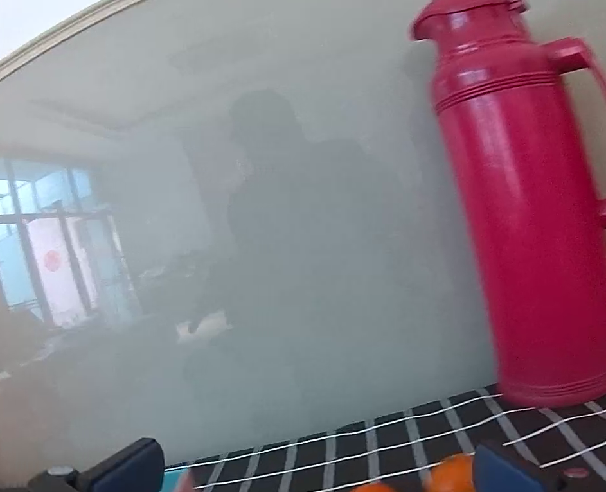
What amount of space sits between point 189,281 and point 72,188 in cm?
18.6

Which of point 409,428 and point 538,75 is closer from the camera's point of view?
point 538,75

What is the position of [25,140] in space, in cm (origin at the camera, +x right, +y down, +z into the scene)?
(-34.6, -14.7, 52.1)

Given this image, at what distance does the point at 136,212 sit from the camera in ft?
1.67

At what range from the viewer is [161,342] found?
50.9cm

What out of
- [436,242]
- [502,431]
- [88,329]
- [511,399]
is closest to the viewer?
[502,431]

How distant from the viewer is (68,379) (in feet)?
1.72

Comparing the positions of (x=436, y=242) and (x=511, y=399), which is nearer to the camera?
(x=511, y=399)

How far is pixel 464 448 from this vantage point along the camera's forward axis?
33.8 centimetres

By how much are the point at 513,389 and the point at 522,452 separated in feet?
0.30

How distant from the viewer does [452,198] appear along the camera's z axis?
1.555 ft

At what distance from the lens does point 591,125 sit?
454mm

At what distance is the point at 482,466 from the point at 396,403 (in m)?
0.39

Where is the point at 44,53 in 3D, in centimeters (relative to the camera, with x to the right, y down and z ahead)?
(-32.8, -26.2, 51.6)

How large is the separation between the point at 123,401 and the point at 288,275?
9.76 inches

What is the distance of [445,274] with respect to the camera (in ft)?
1.56

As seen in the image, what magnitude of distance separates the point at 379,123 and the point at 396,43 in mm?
94

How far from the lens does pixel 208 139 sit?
0.50 m

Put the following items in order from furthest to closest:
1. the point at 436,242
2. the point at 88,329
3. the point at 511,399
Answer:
1. the point at 88,329
2. the point at 436,242
3. the point at 511,399

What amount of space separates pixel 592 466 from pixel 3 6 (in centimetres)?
85.0

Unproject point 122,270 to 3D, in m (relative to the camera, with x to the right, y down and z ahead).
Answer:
(-0.203, 0.023, 0.513)

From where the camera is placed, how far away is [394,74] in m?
0.48

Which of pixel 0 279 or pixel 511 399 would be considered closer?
pixel 511 399
